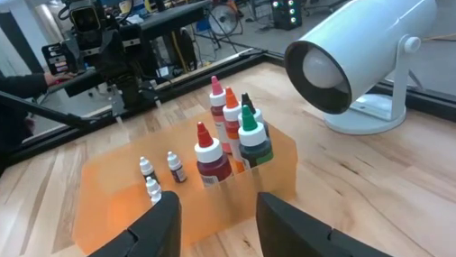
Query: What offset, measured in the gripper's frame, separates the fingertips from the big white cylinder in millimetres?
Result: 179 mm to the right, 48 mm up, 247 mm forward.
